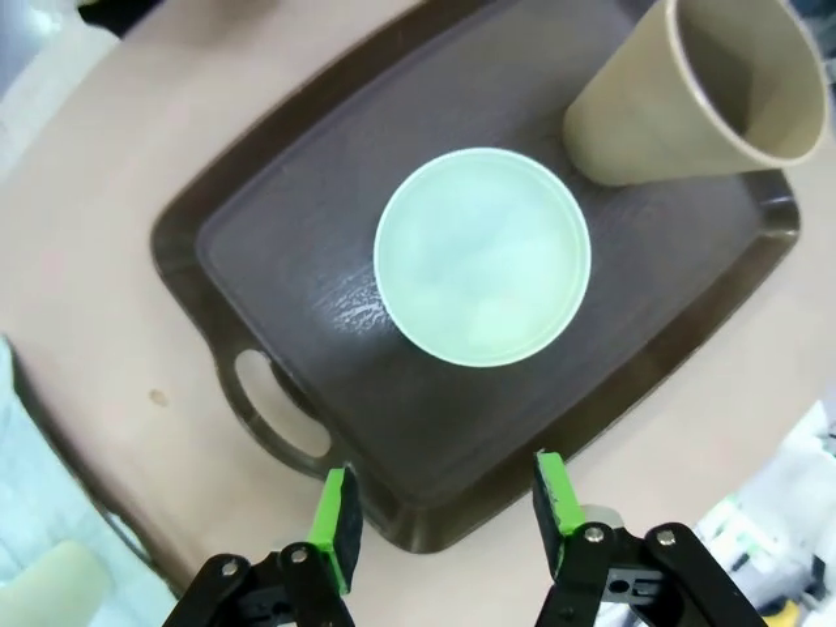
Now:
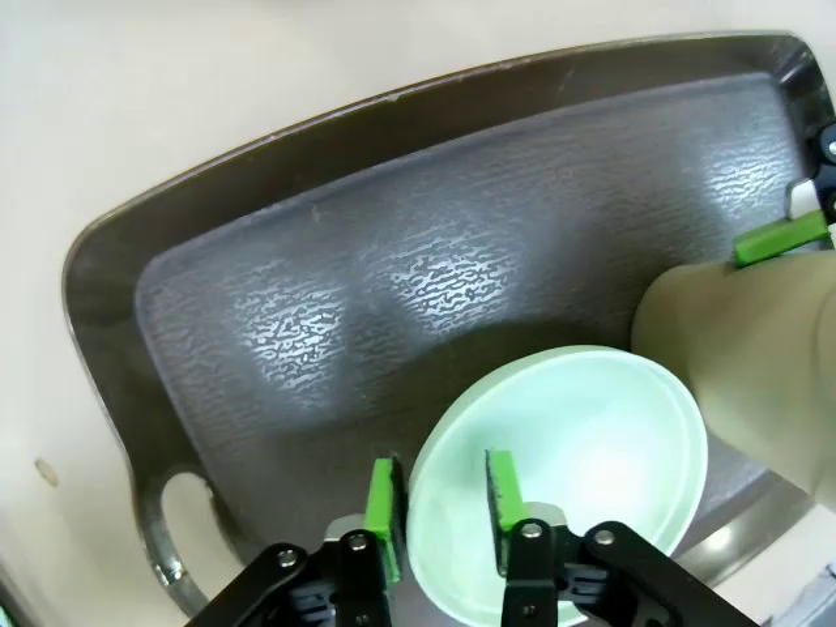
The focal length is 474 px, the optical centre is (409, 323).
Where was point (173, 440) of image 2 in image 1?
[235, 326]
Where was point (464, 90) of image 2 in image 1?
[340, 62]
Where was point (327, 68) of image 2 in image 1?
[259, 82]
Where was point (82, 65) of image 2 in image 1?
[119, 132]
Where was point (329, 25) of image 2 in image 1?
[252, 58]
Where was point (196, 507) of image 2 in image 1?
[259, 368]
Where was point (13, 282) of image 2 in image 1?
[115, 266]
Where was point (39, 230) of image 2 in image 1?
[124, 230]
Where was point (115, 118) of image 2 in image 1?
[150, 153]
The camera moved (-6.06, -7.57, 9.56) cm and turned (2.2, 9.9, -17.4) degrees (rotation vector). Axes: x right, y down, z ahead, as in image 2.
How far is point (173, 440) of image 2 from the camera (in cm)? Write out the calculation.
Same point in image 1: (235, 326)
Lens distortion: too large to triangulate
Depth: about 17.1 cm
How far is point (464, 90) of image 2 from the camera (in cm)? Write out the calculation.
Same point in image 1: (340, 62)
Lens distortion: too large to triangulate
Depth: about 17.0 cm
